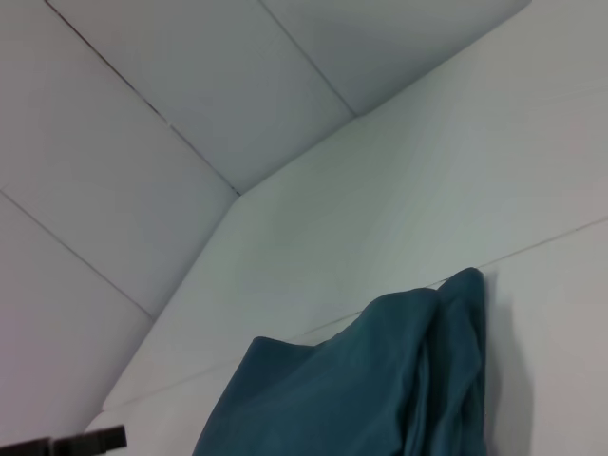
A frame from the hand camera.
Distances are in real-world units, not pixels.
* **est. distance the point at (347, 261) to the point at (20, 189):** 63.9 centimeters
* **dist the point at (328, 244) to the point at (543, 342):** 42.1 centimeters
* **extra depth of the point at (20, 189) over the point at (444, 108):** 16.3 centimeters
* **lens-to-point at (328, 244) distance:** 78.2 centimeters
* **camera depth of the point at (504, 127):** 66.0 centimeters
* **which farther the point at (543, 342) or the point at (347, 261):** the point at (347, 261)
